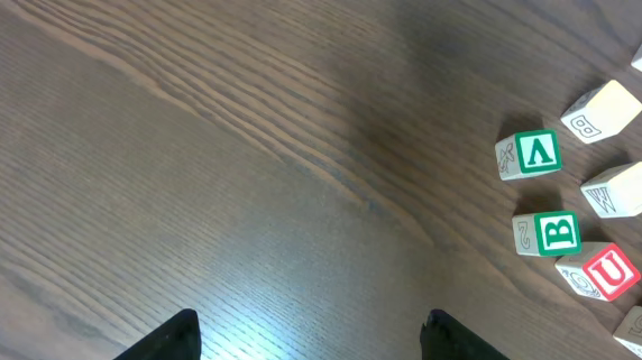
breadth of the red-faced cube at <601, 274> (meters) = 0.042
